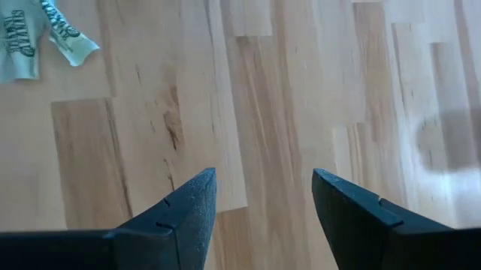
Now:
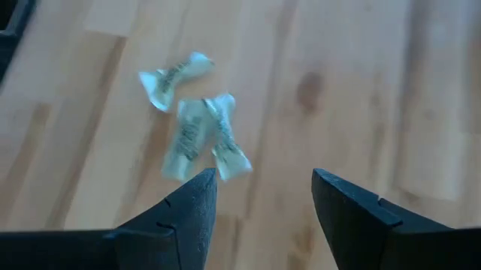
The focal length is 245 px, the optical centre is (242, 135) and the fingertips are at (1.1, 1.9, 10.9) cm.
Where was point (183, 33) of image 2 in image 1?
out of view
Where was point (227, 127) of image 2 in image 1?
[58, 13]
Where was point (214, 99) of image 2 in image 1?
out of view
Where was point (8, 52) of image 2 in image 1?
out of view
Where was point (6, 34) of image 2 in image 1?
out of view
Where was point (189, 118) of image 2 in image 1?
[8, 14]
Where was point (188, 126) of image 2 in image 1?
[12, 22]
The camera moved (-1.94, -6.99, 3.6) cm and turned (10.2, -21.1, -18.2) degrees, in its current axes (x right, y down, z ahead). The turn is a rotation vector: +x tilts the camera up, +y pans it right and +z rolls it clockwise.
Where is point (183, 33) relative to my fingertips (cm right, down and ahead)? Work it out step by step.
Same point in image 1: out of view, so can't triangulate
Depth ≈ 20.3 cm
Right of the camera = (x - centre x) · depth / focal length = (183 - 242) · 20.3 / 245 = -4.9 cm
Down from the camera = (y - centre y) · depth / focal length = (33 - 135) · 20.3 / 245 = -8.5 cm
Offset = (right, down, depth) - fingertips = (-4.9, -8.5, 20.3) - (1.1, 1.9, 10.9) = (-6.0, -10.4, 9.4) cm
Between the fingers? no
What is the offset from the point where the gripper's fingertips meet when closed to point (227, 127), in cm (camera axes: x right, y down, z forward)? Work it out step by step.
Same point in image 1: (58, 13)
Lens distortion: small
Without the rotation = (58, 13) rotated by (-10.2, 21.1, 18.2) degrees = (208, 49)
Shift in y = 49 - 127 = -78 px
Pixels from centre = 49 - 135 = -86 px
Depth = (focal length · move down - pixels from centre · move ahead) / shift = (245 · (-6.99) - (-86) · 3.6) / (-78) = (-1712.55 - (-309.6)) / (-78) = -1402.95 / (-78) = 18.0 cm
Right of the camera = (x - centre x) · depth / focal length = (227 - 242) · 18.0 / 245 = -1.1 cm
Down from the camera = (y - centre y) · depth / focal length = (127 - 135) · 18.0 / 245 = -0.6 cm
Offset = (right, down, depth) - fingertips = (-1.1, -0.6, 18.0) - (1.1, 1.9, 10.9) = (-2.2, -2.5, 7.1) cm
Between the fingers? no
